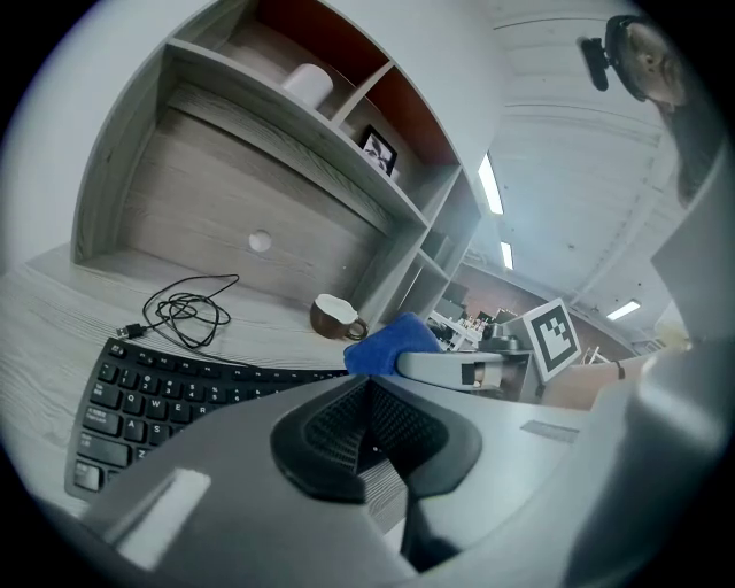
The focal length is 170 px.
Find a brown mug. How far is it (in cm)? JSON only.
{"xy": [333, 315], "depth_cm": 33.9}
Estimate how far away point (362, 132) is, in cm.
33.7
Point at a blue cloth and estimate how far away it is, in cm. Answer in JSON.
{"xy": [373, 356], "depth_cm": 17.8}
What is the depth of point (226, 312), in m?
0.237
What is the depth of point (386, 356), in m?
0.175
